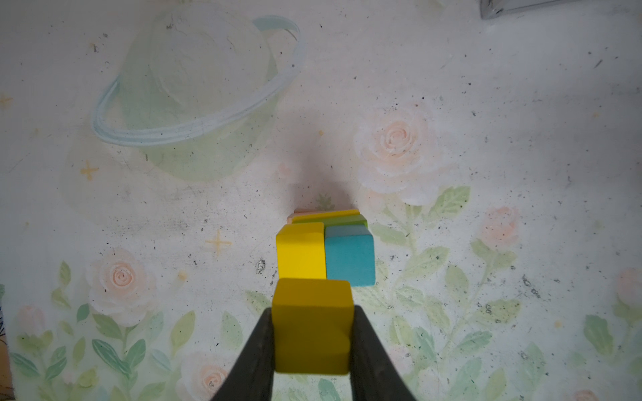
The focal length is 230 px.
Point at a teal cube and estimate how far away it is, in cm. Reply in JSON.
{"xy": [348, 240], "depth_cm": 13.7}
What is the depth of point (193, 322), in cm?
29.2
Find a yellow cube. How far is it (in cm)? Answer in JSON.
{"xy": [313, 305], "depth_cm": 8.1}
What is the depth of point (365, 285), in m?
0.14
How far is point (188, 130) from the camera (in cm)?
27.4
